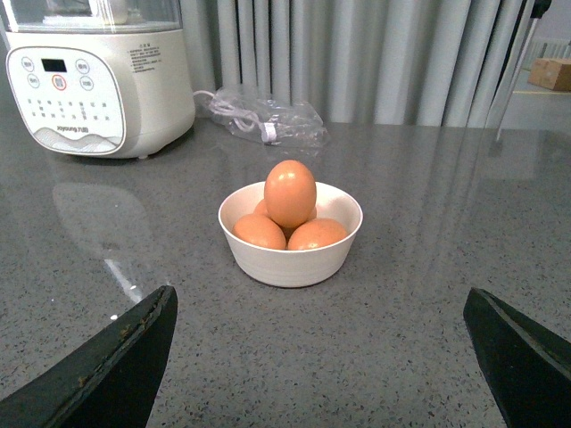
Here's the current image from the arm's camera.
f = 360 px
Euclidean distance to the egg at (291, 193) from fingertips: 183 millimetres
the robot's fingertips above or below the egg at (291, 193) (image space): below
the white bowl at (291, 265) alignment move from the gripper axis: left: 5 millimetres / down: 90 millimetres
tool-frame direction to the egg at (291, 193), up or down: down
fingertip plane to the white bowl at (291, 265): 132 millimetres
